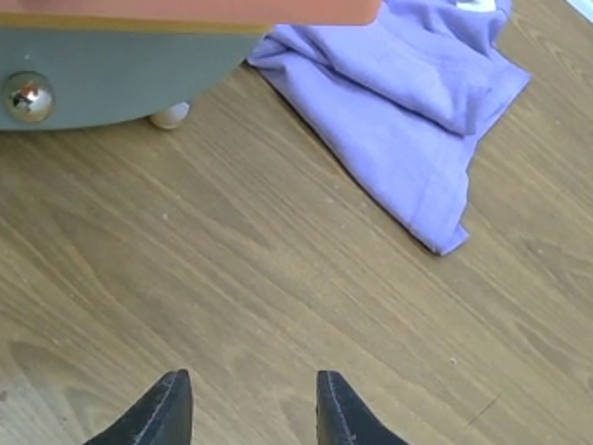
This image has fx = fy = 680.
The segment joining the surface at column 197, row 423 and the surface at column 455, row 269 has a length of 19.3 cm.
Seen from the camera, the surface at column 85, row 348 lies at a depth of 32.8 cm.
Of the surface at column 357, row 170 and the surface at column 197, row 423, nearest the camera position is the surface at column 197, row 423.
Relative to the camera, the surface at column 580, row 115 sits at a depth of 54.3 cm.
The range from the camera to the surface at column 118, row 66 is 32.3 cm.
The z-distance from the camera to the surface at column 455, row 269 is 43.0 cm.
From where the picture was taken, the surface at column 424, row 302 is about 41.0 cm away.
